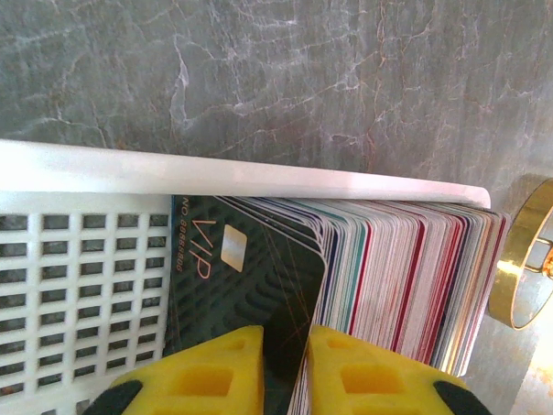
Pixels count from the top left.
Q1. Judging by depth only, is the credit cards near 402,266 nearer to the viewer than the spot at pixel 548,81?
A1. Yes

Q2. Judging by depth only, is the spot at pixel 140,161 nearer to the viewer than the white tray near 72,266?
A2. Yes

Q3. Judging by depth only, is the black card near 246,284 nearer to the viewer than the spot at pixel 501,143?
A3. Yes

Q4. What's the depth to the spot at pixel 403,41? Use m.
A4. Its depth is about 0.160 meters.

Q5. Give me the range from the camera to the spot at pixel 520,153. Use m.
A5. 0.272 meters.

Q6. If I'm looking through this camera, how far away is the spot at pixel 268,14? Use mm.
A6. Maybe 120 millimeters.

